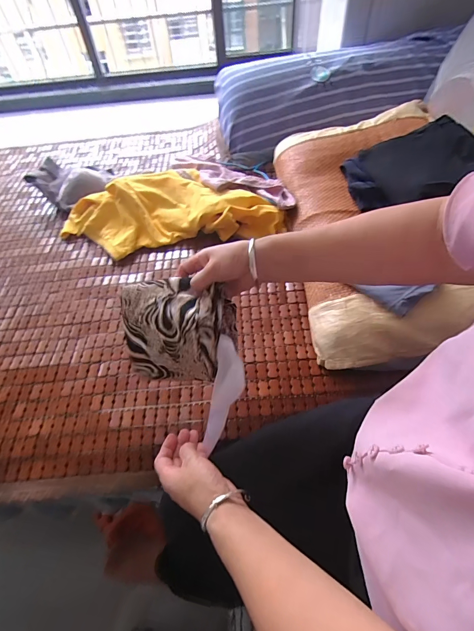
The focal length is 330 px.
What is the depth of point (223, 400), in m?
0.41
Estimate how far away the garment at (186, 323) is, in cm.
44.7
